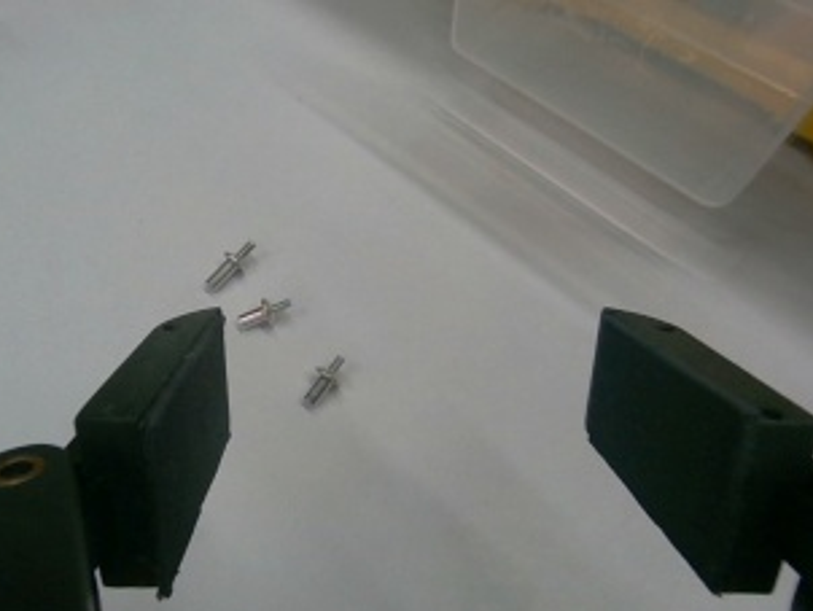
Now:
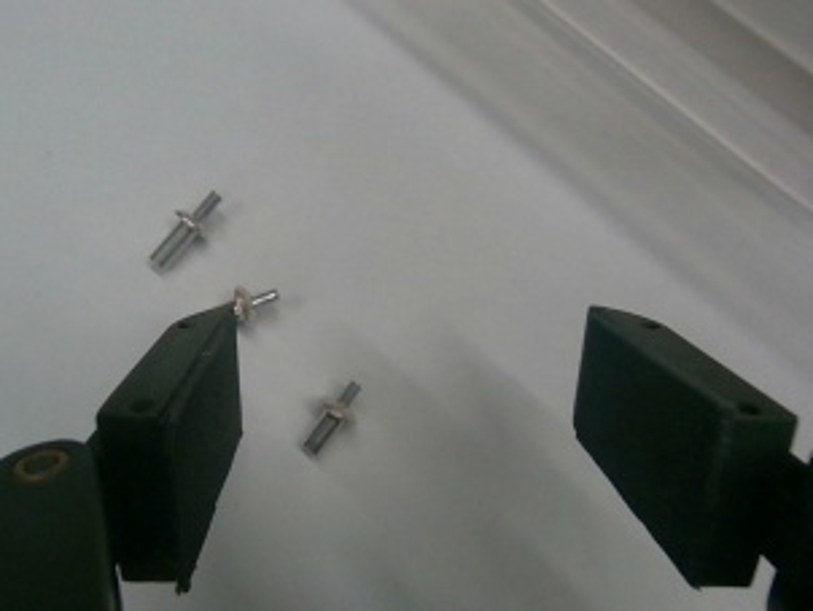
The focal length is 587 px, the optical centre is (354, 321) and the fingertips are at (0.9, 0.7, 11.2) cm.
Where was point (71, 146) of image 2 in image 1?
[155, 215]
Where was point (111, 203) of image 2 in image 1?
[180, 249]
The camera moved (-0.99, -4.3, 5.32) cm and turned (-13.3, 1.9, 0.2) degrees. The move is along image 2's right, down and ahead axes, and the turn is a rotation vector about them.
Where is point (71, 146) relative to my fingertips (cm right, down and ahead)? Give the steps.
Same point in image 1: (155, 215)
Lens distortion: small
With the camera's turn undone = (155, 215) rotated by (13.3, -1.9, -0.2) degrees = (117, 64)
Parallax in y = 64 − 146 = -82 px
Pixels from centre = 64 − 321 = -257 px
Depth = (focal length × move down − pixels from centre × move ahead) / parallax = (587 × (-4.3) − (-257) × 5.32) / (-82) = (-2524.1 − (-1367.24)) / (-82) = -1156.86 / (-82) = 14.1 cm
Right of the camera = (x − centre x) × depth / focal length = (71 − 354) × 14.1 / 587 = -6.8 cm
Down from the camera = (y − centre y) × depth / focal length = (146 − 321) × 14.1 / 587 = -4.2 cm
From the fingertips = (right, down, depth) − fingertips = (-6.8, -4.2, 14.1) − (0.9, 0.7, 11.2) = (-7.7, -4.9, 2.9) cm
Between the fingers? no
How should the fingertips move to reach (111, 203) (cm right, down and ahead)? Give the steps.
Same point in image 1: (180, 249)
Lens distortion: small
With the camera's turn undone = (180, 249) rotated by (13.3, -1.9, -0.2) degrees = (147, 103)
Parallax in y = 103 − 203 = -100 px
Pixels from centre = 103 − 321 = -218 px
Depth = (focal length × move down − pixels from centre × move ahead) / parallax = (587 × (-4.3) − (-218) × 5.32) / (-100) = (-2524.1 − (-1159.76)) / (-100) = -1364.34 / (-100) = 13.6 cm
Right of the camera = (x − centre x) × depth / focal length = (111 − 354) × 13.6 / 587 = -5.6 cm
Down from the camera = (y − centre y) × depth / focal length = (203 − 321) × 13.6 / 587 = -2.7 cm
From the fingertips = (right, down, depth) − fingertips = (-5.6, -2.7, 13.6) − (0.9, 0.7, 11.2) = (-6.5, -3.4, 2.4) cm
Between the fingers? no
